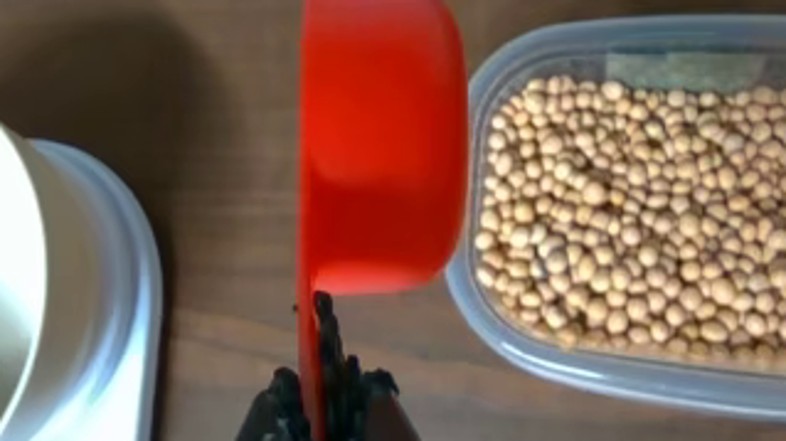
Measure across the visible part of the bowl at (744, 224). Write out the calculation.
Real size ≈ 12.1 cm
Endpoints: (736, 414), (753, 15)
Apparent size = √((753 − 736)² + (414 − 15)²) = 399 px
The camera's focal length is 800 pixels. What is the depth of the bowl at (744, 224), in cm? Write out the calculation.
Distance = focal length × real size ÷ apparent size = 800 × 12.1 ÷ 399 = 24.3 cm
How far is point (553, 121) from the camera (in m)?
0.276
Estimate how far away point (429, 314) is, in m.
0.331
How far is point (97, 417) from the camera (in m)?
0.344
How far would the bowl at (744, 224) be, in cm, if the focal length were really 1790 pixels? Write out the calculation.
Distance = focal length × real size ÷ apparent size = 1790 × 12.1 ÷ 399 = 54.3 cm
